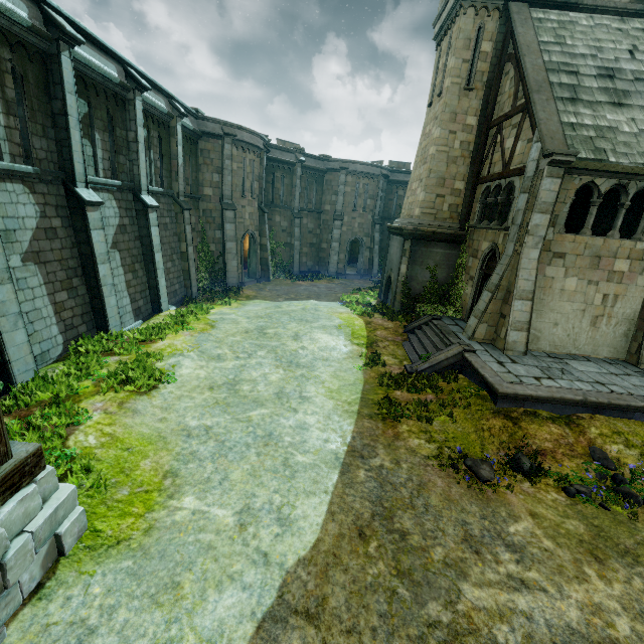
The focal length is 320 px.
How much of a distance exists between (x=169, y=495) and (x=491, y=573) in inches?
230

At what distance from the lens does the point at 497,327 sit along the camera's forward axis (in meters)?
12.4

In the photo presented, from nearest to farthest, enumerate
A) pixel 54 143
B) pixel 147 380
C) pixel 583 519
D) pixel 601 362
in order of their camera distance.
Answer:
pixel 583 519
pixel 147 380
pixel 54 143
pixel 601 362

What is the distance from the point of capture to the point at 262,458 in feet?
23.9

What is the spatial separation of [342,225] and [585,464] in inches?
1042

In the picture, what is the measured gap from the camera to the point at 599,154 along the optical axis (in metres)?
10.7

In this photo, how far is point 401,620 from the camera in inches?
179

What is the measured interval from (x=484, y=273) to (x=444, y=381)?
6.20m

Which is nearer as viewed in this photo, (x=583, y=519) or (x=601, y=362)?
(x=583, y=519)

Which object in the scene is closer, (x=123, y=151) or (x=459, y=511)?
(x=459, y=511)

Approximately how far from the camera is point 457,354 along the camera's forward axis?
38.5 feet

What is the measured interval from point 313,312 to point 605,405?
12.1m

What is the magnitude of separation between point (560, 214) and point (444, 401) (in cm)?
785

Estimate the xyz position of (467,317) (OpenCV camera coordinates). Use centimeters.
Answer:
(695, -22, 1539)

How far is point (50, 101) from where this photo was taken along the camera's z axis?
9.52 m

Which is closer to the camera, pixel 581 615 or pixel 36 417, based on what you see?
pixel 581 615

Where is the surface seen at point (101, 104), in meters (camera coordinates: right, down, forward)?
(-7.90, -7.79, 11.52)

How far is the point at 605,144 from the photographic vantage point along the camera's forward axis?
10.9 m

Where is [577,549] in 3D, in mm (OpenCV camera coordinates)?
(4657, 4161, 5879)

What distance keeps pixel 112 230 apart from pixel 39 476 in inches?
422

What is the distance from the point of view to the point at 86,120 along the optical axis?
35.7ft

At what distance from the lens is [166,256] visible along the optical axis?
54.4 ft

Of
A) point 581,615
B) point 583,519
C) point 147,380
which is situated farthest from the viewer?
point 147,380
